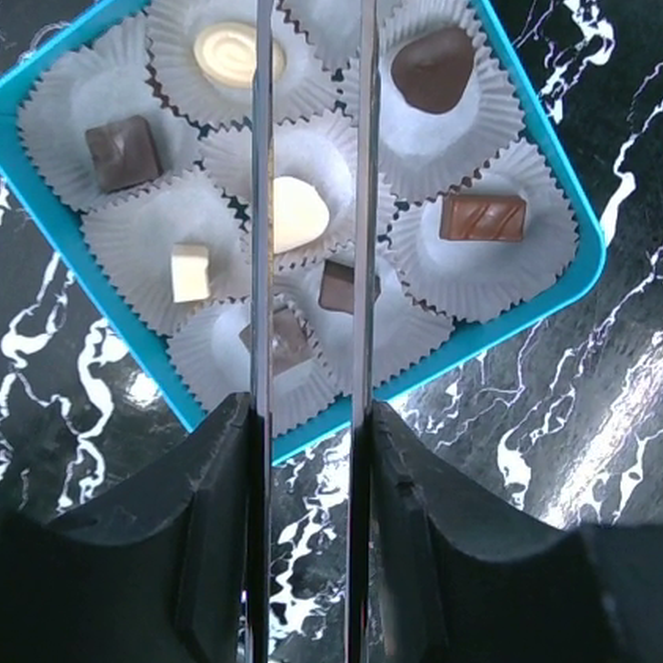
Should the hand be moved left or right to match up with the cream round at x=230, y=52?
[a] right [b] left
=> [b]
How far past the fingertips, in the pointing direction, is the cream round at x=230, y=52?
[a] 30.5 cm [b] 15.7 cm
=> [b]
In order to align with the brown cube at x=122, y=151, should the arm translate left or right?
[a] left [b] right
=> [a]
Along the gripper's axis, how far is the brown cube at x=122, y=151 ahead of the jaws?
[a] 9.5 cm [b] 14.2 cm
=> [b]
